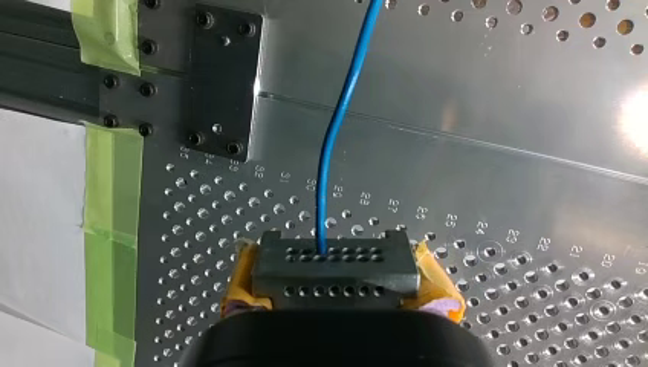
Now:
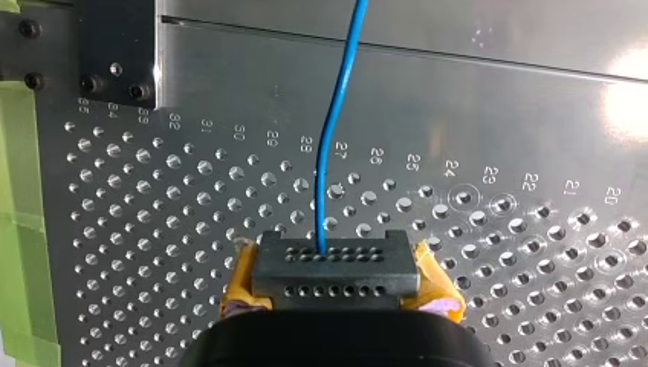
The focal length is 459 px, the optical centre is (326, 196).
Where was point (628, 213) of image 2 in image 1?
[619, 275]
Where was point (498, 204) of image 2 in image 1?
[517, 258]
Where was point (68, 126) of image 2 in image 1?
[168, 166]
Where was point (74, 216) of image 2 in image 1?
[164, 238]
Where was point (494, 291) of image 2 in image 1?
[508, 326]
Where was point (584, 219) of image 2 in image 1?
[584, 276]
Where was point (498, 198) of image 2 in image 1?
[518, 254]
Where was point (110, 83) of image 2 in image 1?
[211, 138]
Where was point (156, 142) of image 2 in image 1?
[241, 186]
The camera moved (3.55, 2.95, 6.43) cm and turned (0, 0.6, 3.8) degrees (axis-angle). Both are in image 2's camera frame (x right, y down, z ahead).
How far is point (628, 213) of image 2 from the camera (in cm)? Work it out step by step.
In image 1: (619, 275)
Lens distortion: small
Corrected for the turn = (619, 275) rotated by (0, -0.6, -3.8) degrees = (617, 255)
Shift in y = 255 - 213 = 42 px
Pixels from centre = 255 - 196 = 59 px
Depth = (focal length * move down - pixels from centre * move ahead) / shift = (459 * 2.95 - 59 * 6.43) / 42 = (1354.05 - 379.37) / 42 = 974.68 / 42 = 23.2 cm
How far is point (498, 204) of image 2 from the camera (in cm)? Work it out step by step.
In image 1: (517, 258)
Lens distortion: small
Corrected for the turn = (517, 258) rotated by (0, -0.6, -3.8) degrees = (515, 245)
Shift in y = 245 - 204 = 41 px
Pixels from centre = 245 - 196 = 49 px
Depth = (focal length * move down - pixels from centre * move ahead) / shift = (459 * 2.95 - 49 * 6.43) / 41 = (1354.05 - 315.07) / 41 = 1038.98 / 41 = 25.3 cm
